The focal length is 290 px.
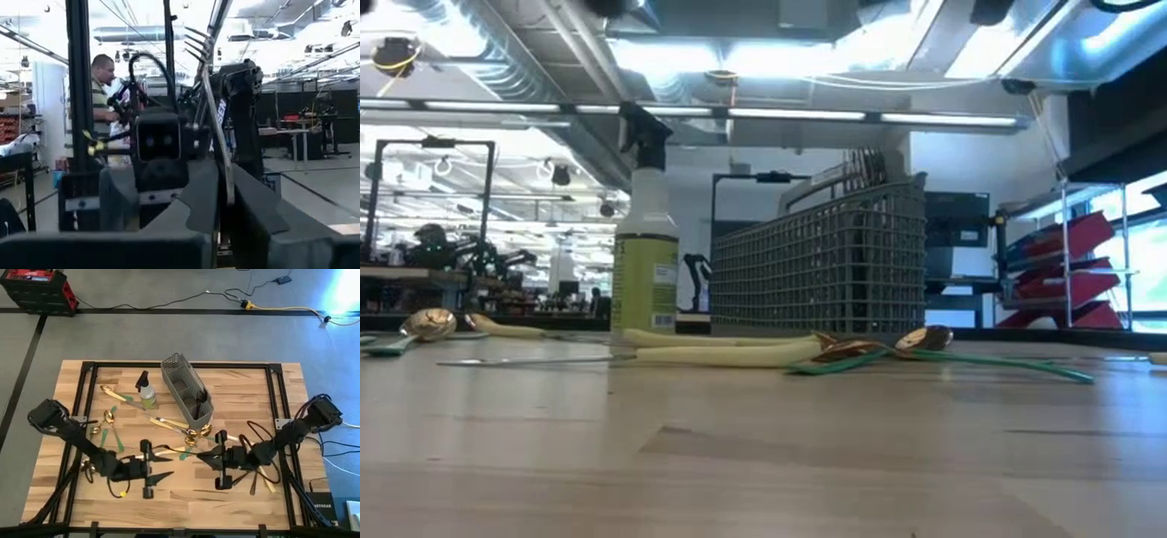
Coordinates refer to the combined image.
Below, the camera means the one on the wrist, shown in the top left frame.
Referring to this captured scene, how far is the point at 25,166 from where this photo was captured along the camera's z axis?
2.120m

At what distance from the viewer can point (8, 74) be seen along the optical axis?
16.347ft

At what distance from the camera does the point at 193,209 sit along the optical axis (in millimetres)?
69

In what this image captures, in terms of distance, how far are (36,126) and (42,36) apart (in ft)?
5.045

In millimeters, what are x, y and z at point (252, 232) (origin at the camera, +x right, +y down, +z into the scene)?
(17, 23, 68)

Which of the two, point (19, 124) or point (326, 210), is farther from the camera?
point (19, 124)

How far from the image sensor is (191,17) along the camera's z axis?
16.155 ft

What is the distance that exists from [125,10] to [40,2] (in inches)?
51.09

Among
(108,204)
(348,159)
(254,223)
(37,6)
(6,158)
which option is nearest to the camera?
(254,223)

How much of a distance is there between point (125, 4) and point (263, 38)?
2.449 metres

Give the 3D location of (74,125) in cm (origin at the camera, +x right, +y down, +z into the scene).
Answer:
(-21.0, -1.8, 58.9)

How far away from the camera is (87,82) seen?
0.595 m

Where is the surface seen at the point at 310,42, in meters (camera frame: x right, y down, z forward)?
(2.355, -1.669, 4.980)

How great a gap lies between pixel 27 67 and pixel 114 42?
4.971 feet

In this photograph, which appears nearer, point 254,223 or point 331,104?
point 254,223

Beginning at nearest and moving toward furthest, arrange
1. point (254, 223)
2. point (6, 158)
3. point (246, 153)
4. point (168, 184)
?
1. point (254, 223)
2. point (168, 184)
3. point (246, 153)
4. point (6, 158)

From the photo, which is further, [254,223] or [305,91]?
[305,91]

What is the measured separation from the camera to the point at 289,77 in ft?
16.616

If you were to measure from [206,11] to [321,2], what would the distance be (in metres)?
1.915

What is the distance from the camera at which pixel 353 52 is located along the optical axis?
4.905m

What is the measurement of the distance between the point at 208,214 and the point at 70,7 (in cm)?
62.7

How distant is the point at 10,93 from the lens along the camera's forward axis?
491.9cm

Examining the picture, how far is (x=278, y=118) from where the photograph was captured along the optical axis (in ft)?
16.548
